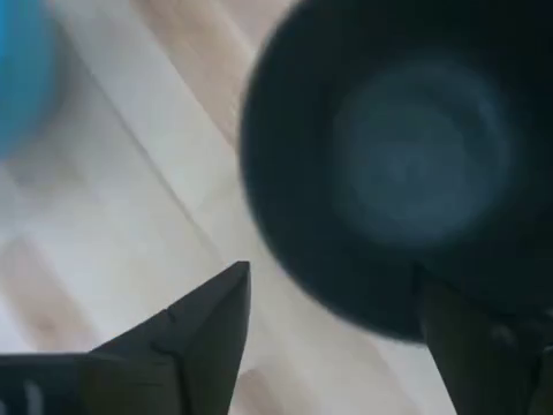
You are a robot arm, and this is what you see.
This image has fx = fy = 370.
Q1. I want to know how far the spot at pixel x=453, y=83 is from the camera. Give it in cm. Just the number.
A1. 17.7

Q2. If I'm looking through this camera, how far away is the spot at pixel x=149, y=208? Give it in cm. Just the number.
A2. 22.8

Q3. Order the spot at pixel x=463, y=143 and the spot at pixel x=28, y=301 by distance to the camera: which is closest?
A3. spot at pixel x=463, y=143

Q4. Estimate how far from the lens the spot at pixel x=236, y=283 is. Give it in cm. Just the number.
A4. 8.9

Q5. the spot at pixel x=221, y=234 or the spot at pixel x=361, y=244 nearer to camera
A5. spot at pixel x=361, y=244

